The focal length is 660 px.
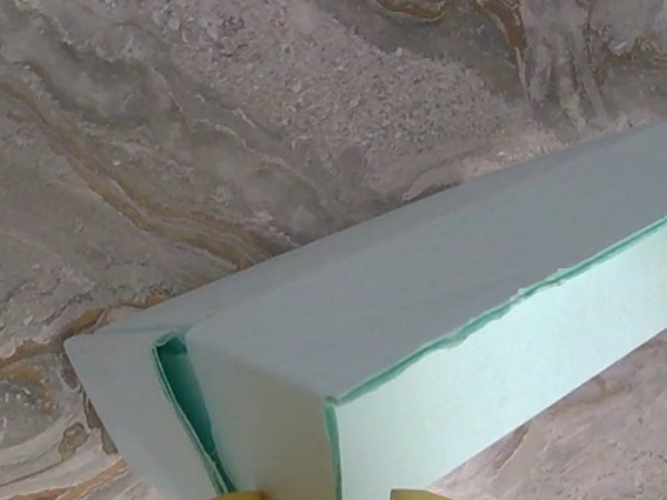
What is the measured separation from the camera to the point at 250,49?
0.744 feet

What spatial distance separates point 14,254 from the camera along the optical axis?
0.185 metres

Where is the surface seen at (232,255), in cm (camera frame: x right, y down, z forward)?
(-3.3, 0.2, 21.3)

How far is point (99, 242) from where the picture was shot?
7.69 inches

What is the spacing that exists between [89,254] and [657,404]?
9.65 inches

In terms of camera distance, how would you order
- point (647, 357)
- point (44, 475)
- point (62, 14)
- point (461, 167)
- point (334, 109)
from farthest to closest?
point (647, 357), point (461, 167), point (334, 109), point (62, 14), point (44, 475)

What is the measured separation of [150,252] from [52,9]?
80 mm

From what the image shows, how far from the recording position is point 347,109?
240 millimetres

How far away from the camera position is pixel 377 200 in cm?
24.0

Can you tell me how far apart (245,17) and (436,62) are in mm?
78

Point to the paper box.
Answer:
[477,315]

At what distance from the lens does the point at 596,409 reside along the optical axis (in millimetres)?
272

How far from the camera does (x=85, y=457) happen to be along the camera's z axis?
185mm

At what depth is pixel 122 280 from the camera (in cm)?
19.7

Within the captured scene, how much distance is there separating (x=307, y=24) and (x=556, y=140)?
0.389ft

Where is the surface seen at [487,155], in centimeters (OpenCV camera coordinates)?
(6.2, -3.7, 26.6)

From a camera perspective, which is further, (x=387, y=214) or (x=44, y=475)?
(x=387, y=214)

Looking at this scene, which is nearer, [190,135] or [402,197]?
[190,135]
